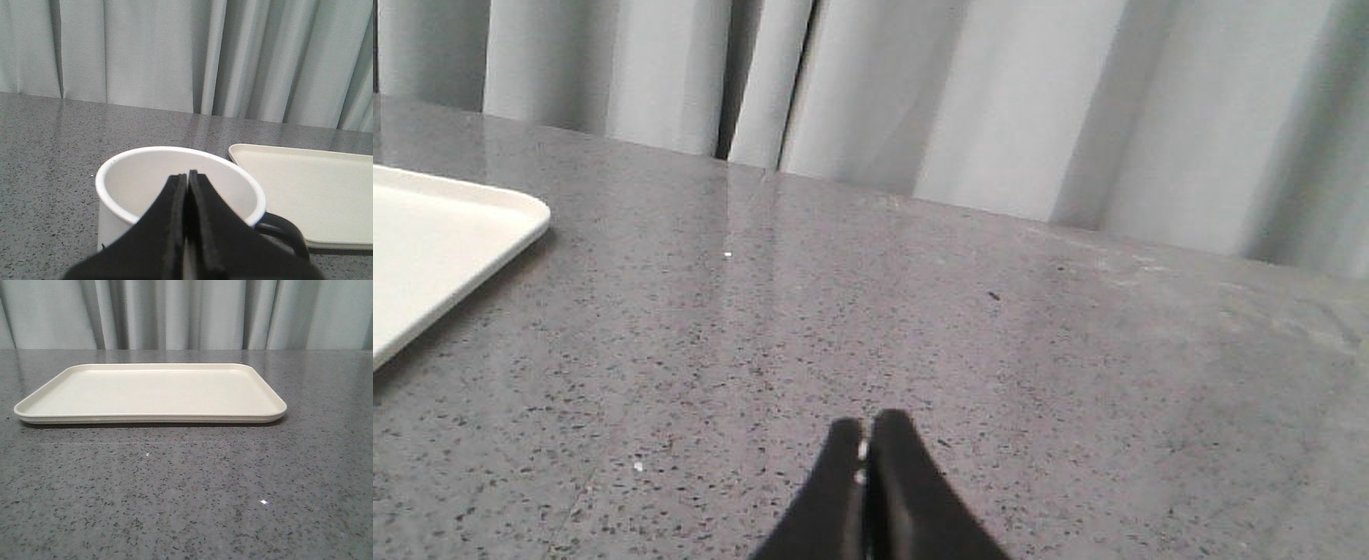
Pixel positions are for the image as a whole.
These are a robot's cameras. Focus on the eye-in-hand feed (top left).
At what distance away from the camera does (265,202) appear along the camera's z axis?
6.30 inches

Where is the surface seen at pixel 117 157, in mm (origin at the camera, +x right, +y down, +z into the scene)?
(-44, 19, 181)

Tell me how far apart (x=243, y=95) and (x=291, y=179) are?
326mm

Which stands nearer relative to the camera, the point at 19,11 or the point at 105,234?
the point at 105,234

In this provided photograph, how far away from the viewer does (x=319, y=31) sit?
0.651 meters

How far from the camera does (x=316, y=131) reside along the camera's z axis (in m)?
0.640

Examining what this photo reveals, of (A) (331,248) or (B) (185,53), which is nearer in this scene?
(A) (331,248)

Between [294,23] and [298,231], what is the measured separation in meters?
0.547

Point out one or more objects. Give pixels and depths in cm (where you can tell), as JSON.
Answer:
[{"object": "handle", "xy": [285, 230], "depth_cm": 16.1}, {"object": "mug", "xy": [146, 181]}, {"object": "plate", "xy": [309, 193], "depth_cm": 35.2}]

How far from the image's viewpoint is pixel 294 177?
0.388 m

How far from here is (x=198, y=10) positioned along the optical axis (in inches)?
23.10

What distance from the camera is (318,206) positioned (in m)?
0.325

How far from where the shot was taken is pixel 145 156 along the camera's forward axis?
19.9 centimetres

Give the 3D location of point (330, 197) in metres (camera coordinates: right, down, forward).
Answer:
(0.173, 0.086, 0.348)

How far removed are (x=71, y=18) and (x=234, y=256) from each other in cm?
57.9

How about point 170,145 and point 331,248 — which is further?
point 170,145

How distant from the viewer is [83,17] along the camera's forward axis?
54.3 cm

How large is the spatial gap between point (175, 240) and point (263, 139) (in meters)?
0.484
